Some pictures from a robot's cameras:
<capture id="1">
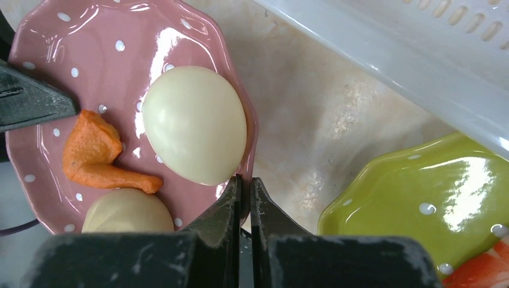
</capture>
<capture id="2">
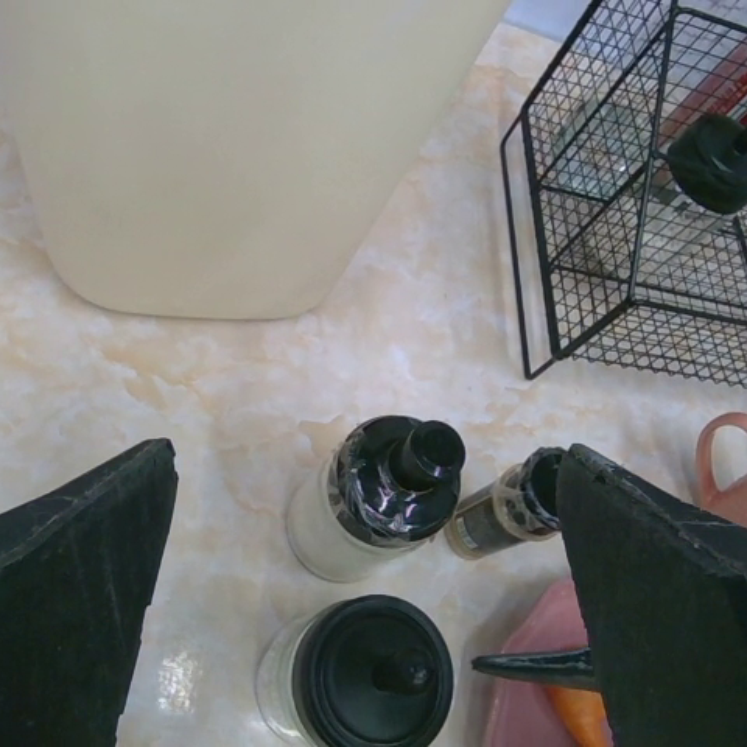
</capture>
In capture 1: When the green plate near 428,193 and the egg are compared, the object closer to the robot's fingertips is the egg.
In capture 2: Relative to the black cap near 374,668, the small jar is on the right in the image.
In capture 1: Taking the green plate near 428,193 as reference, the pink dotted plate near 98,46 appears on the left side in the photo.
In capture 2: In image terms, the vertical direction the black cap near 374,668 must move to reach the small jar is up.
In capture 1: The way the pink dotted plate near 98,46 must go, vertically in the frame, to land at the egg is down.
